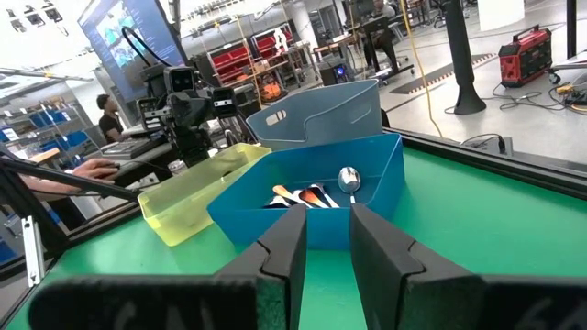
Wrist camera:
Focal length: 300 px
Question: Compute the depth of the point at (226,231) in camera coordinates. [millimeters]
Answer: 453 mm

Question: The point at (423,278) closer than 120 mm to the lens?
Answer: yes

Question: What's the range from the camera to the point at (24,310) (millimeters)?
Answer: 480 mm

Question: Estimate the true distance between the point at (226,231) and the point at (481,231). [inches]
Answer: 13 in

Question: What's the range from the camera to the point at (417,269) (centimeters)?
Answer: 6 cm

